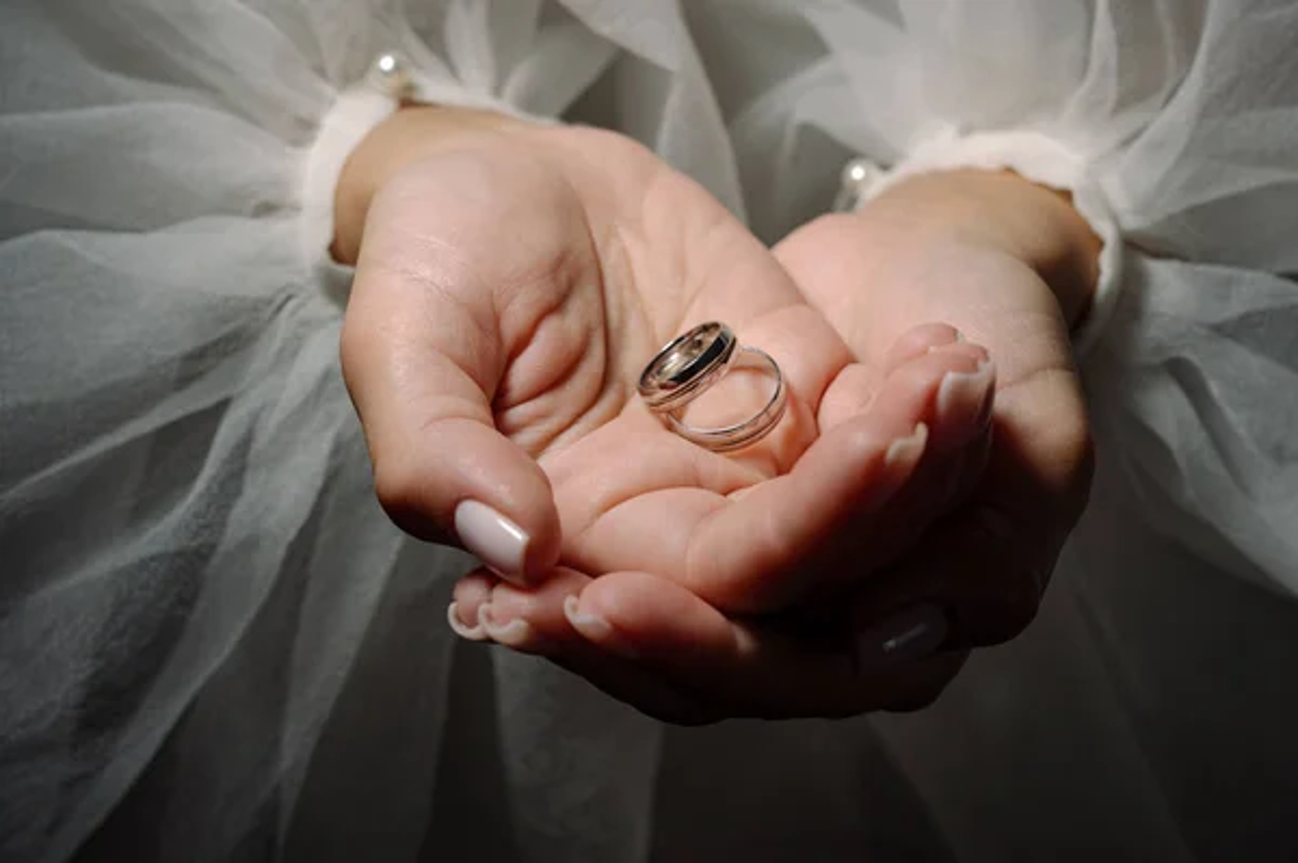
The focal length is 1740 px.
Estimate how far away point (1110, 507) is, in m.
0.424
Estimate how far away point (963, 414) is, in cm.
29.3
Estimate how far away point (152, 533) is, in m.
0.370
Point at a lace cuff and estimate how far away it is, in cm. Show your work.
Position in the image: (1030, 167)
Opposite edges: (857, 158), (1121, 249)
Size in pixels = sqrt((1121 - 857)**2 + (249 - 158)**2) = 279 px
True size ~ 6.8 cm
Distance from the camera = focal length * true size / size in pixels = 1740 * 6.8 / 279 = 42.4 cm
